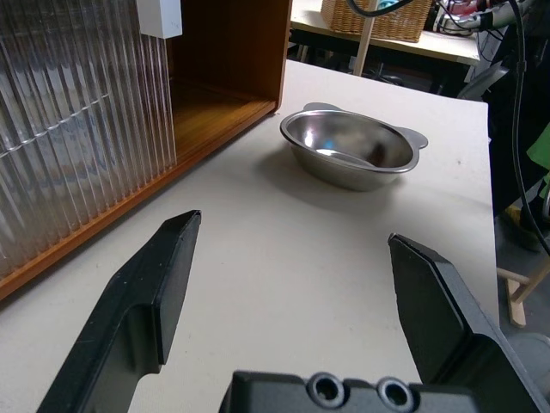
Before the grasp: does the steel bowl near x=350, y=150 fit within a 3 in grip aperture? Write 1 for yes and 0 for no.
0
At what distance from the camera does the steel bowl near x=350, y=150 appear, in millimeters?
411 mm.
